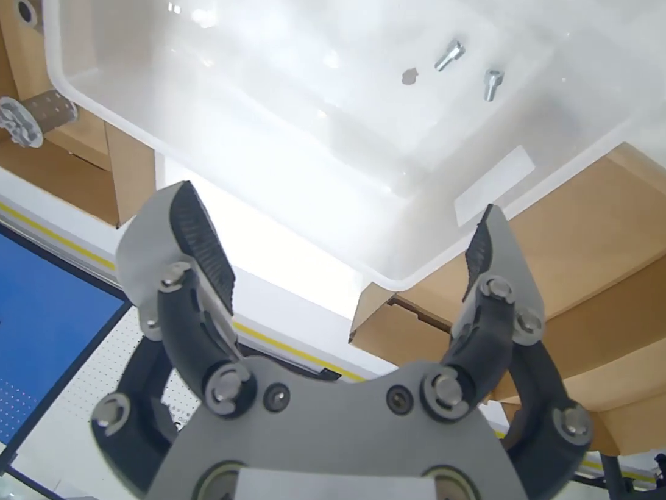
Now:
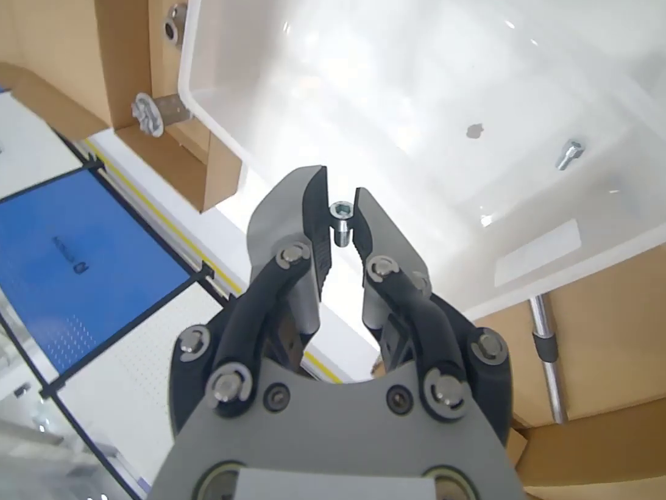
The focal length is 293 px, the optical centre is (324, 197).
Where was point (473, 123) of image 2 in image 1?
[405, 69]
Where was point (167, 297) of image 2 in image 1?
[106, 330]
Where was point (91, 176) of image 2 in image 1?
out of view
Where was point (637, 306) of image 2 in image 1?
[576, 216]
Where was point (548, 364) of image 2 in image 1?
hidden
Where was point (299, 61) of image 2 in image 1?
[200, 23]
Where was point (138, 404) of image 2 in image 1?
hidden
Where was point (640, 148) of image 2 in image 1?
[563, 67]
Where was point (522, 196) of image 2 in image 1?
[461, 135]
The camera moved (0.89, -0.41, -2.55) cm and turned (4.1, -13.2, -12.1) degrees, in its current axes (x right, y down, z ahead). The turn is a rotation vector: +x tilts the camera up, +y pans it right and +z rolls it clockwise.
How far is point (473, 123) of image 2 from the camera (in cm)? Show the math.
In image 1: (405, 69)
Lens distortion: small
Corrected for the turn = (405, 69) rotated by (-4.1, 13.2, 12.1) degrees = (506, 110)
Parallax in x = 506 − 473 = 33 px
Pixels from centre = 506 − 324 = 182 px
Depth = (focal length × move right − pixels from centre × move ahead) / parallax = (293 × 0.89 − 182 × (-2.55)) / 33 = (260.77 − (-464.1)) / 33 = 724.87 / 33 = 22.0 cm
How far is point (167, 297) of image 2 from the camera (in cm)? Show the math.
In image 1: (106, 330)
Lens distortion: too large to triangulate
Depth ≈ 177.2 cm
